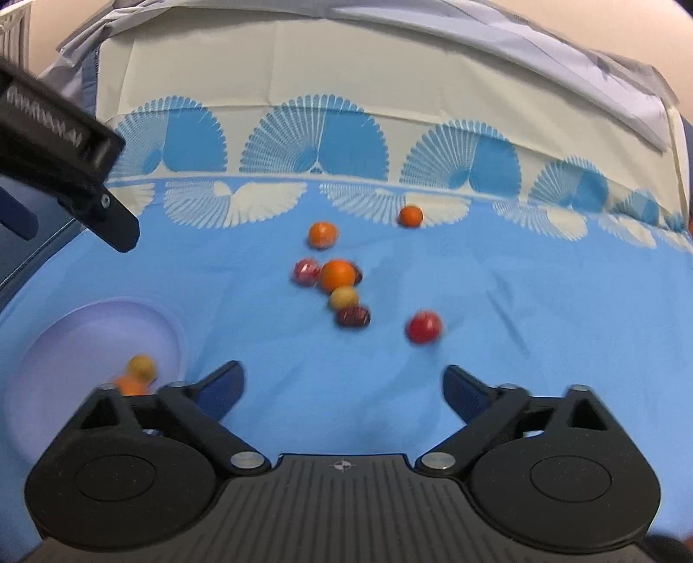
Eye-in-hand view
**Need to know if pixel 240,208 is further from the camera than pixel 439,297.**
yes

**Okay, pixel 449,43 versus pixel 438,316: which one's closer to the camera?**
pixel 438,316

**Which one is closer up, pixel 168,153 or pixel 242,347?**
pixel 242,347

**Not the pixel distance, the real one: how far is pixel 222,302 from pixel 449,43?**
60.1 centimetres

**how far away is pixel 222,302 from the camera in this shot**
32.9 centimetres

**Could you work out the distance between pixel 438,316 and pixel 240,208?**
37.4 centimetres

